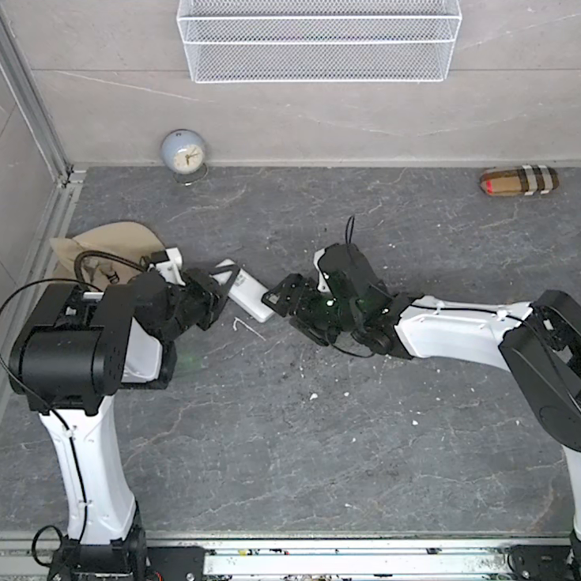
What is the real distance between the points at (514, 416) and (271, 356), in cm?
39.4
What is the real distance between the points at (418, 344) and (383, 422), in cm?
25.9
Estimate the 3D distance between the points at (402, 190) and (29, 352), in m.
0.81
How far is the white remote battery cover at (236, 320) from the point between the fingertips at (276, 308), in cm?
9.6
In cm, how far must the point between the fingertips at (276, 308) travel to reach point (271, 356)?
8.3
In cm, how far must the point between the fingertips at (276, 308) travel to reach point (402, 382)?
23.5
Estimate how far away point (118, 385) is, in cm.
58.5
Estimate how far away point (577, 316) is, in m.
0.56
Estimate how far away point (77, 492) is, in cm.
60.6
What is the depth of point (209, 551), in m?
0.78
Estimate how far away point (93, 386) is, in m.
0.55
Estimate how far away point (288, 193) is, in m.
1.19
